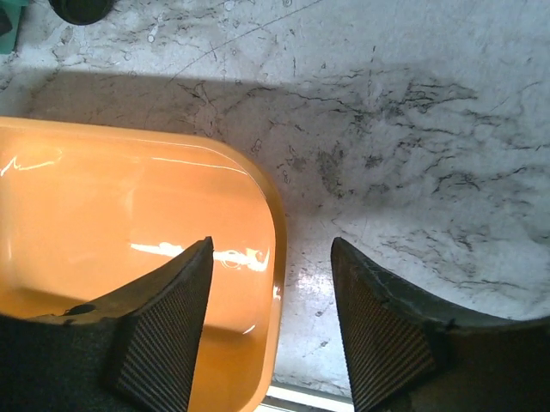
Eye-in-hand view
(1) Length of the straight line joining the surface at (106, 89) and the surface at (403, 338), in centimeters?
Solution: Roughly 24.7 cm
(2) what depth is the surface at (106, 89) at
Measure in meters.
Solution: Roughly 0.233 m
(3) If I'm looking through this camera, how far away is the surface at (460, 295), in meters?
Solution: Roughly 0.214 m
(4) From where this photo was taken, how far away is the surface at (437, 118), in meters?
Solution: Roughly 0.199 m
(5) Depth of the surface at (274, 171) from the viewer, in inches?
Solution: Roughly 8.7 in
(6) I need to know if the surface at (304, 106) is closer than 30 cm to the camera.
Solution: Yes
